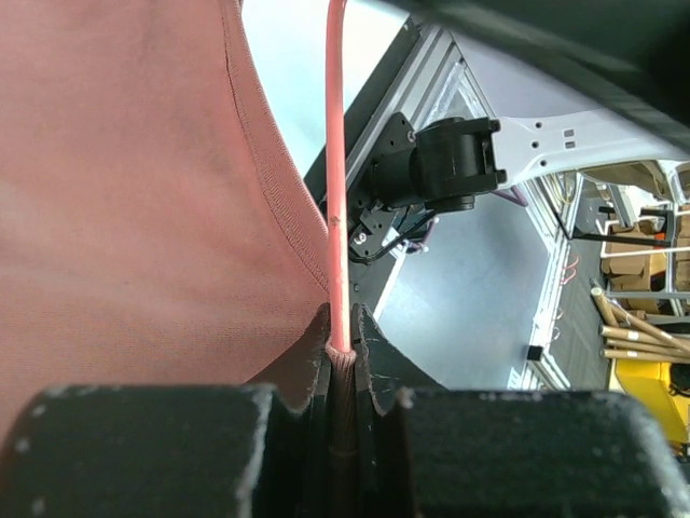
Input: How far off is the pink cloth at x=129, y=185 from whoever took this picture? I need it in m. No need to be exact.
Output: 0.26 meters
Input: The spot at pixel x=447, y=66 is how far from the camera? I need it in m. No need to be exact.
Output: 0.64 meters
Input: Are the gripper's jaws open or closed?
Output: The jaws are closed, pinching the material between them.
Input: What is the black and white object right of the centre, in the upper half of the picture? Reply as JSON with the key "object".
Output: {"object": "robot arm"}
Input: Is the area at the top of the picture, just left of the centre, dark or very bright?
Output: Very bright
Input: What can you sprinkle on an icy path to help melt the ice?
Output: Salt
